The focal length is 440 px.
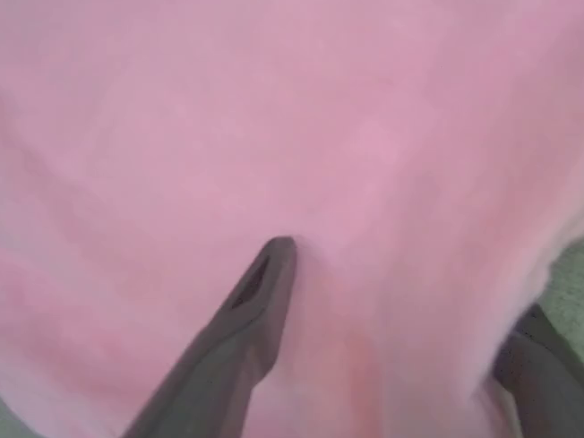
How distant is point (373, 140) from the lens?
0.314 feet

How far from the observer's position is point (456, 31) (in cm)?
8.6

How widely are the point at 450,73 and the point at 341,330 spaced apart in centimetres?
6.1

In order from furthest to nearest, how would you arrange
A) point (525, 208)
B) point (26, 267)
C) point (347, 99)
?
point (26, 267)
point (347, 99)
point (525, 208)

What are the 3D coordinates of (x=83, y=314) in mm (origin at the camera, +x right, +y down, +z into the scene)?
(-57, 27, 133)

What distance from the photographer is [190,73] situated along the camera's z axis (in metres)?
0.12

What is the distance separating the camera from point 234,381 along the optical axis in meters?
0.07

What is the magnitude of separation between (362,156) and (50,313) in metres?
0.10

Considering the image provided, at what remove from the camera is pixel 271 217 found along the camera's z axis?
0.353 feet

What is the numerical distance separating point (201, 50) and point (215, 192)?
36 millimetres

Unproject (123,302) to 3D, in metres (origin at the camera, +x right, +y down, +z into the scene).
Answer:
(-0.044, 0.022, 0.128)

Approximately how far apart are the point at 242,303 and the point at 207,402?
0.071 ft

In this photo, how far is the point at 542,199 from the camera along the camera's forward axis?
7.5cm

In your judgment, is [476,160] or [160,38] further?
[160,38]

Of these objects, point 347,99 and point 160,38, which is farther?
point 160,38

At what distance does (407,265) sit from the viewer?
93 millimetres

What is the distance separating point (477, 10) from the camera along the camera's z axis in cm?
8.4

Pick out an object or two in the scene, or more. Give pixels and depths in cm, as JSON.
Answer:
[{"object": "garment", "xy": [329, 68], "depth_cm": 9.9}]
